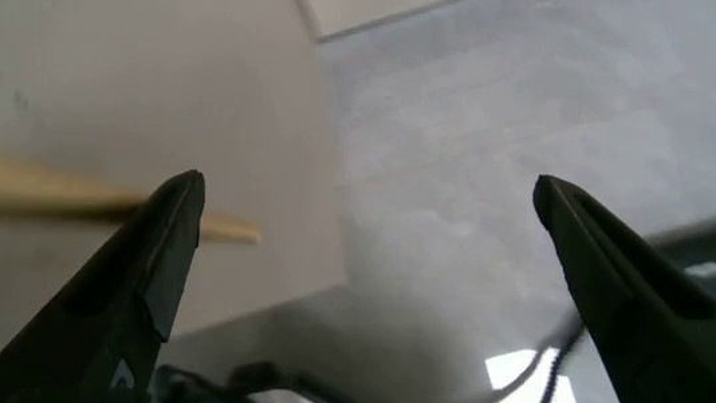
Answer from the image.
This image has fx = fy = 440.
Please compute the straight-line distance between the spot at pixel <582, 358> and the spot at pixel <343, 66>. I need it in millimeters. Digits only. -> 631
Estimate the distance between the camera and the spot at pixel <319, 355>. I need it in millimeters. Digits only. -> 750
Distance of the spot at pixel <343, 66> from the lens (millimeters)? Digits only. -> 798
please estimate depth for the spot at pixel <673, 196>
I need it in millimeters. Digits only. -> 711
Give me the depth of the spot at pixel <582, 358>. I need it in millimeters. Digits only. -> 703
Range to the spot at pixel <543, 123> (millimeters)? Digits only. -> 743
